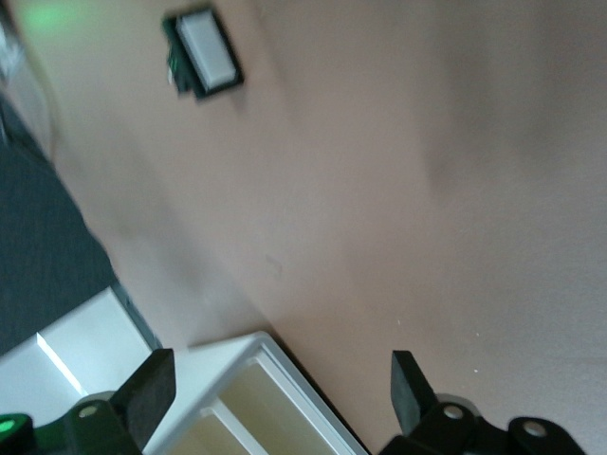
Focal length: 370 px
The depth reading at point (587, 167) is 0.149 meters.
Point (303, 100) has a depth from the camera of 0.220 meters.
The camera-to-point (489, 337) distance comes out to 0.227 meters.
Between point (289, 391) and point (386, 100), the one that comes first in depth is point (386, 100).
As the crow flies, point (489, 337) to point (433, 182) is 0.108 meters.
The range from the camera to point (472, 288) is 0.215 meters.
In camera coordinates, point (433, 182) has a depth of 0.195 meters.
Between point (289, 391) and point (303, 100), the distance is 0.319 meters.
